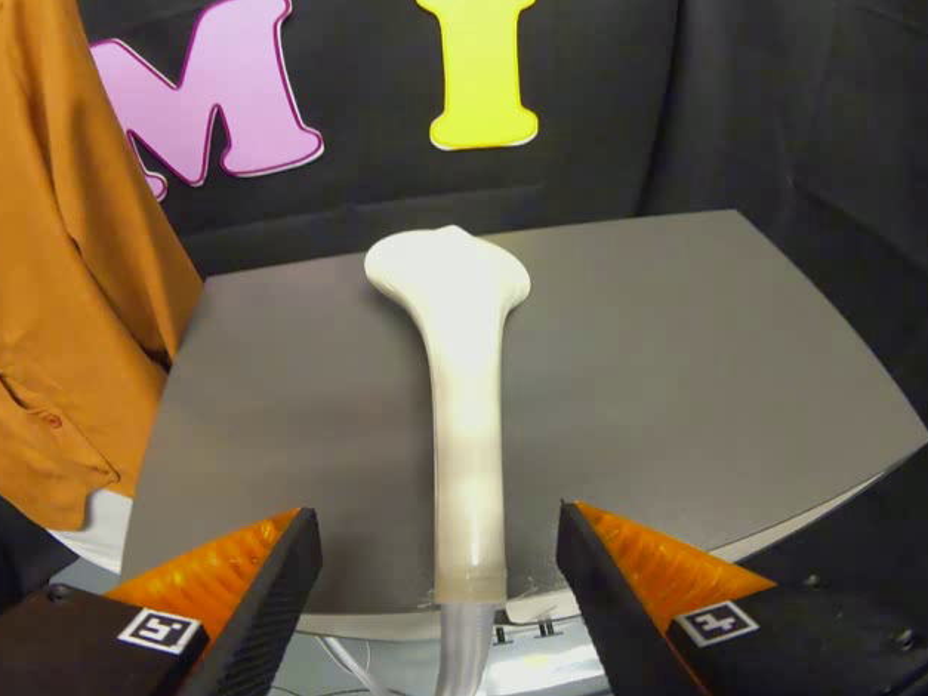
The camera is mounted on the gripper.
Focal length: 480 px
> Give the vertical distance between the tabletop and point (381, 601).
Approximately 0 millimetres.
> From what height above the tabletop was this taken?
Approximately 244 millimetres.
